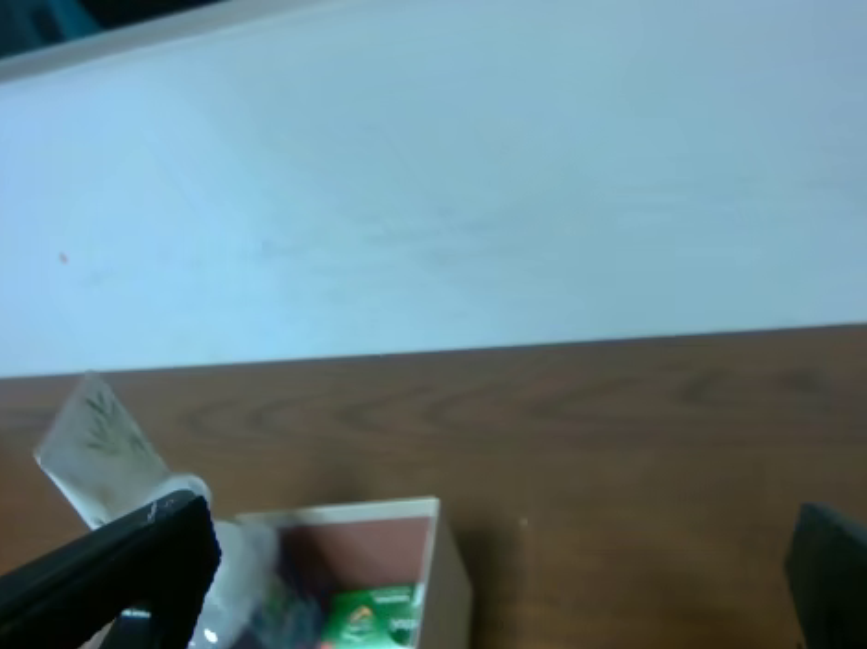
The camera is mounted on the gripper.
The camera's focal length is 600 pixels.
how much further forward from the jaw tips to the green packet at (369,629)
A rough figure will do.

7 in.

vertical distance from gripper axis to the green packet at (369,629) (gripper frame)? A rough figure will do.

Down: 10 in.

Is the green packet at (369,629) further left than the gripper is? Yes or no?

Yes.

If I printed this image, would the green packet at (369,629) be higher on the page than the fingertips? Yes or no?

No.

